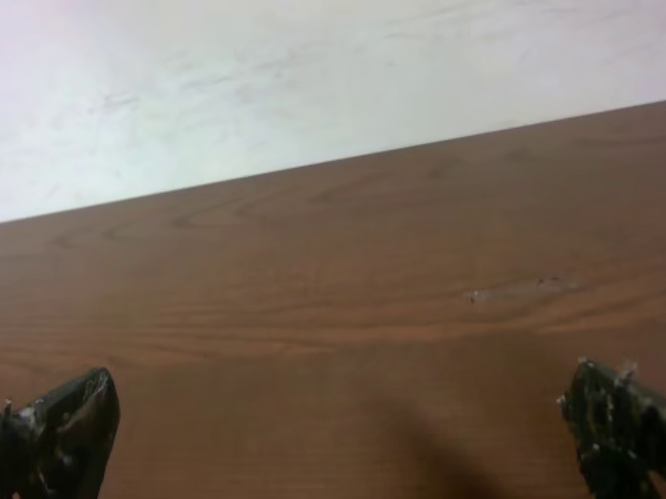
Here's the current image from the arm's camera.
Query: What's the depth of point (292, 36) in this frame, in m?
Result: About 0.537 metres
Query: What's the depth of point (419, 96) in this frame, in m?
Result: About 0.554 metres
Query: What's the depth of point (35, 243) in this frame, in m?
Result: About 0.652 metres
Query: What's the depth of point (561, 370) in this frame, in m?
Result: About 0.273 metres
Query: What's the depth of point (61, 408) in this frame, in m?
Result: About 0.077 metres
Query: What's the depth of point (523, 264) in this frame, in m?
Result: About 0.357 metres
